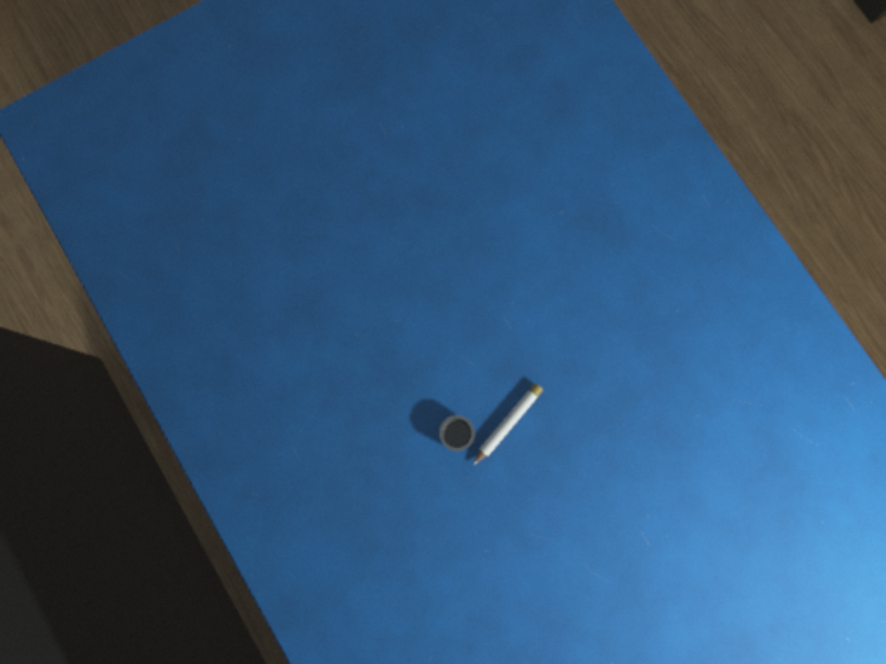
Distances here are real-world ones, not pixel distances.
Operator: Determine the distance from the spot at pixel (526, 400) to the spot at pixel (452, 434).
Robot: 77 mm
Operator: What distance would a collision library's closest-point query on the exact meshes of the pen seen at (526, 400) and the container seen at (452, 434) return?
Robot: 10 mm
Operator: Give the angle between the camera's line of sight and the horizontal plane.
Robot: 80°
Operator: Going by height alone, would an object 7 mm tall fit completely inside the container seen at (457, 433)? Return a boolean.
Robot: True
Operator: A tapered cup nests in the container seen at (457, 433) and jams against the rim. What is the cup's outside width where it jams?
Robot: 27 mm
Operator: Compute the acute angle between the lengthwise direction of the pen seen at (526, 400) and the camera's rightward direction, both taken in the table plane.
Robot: 49°
